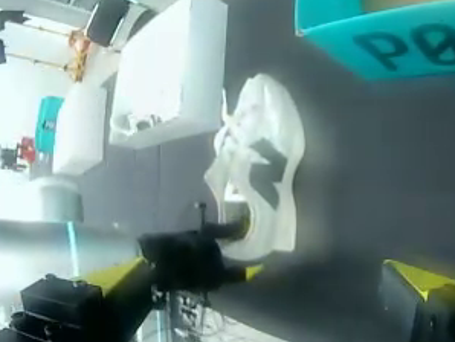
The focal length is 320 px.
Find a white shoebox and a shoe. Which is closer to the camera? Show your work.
White shoebox: pixel (193, 72), depth ≈ 59.1 cm
Shoe: pixel (260, 141), depth ≈ 46.5 cm
Compare the depths: 46.5 < 59.1
Answer: shoe
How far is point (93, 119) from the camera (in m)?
1.131
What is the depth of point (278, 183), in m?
0.480
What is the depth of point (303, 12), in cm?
32.3
